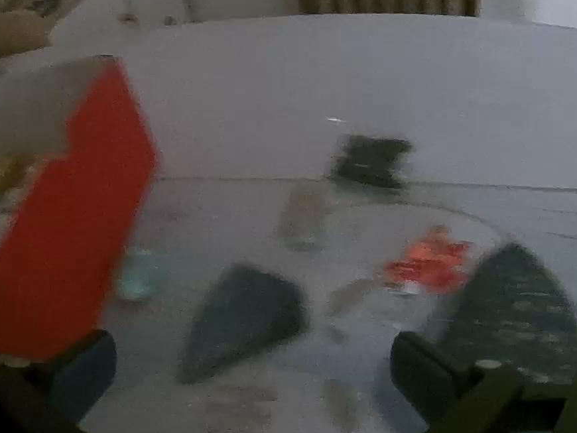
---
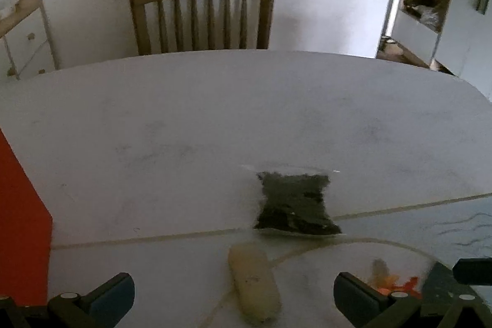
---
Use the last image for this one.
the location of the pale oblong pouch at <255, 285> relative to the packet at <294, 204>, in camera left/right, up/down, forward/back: 29 mm to the left, 46 mm down and 38 mm back
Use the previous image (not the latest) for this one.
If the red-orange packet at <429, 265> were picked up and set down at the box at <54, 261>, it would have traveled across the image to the left.
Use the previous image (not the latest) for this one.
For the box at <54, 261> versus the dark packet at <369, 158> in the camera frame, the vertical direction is down.
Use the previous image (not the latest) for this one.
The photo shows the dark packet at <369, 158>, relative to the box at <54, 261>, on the right.
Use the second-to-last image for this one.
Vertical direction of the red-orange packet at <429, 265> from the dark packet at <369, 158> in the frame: down
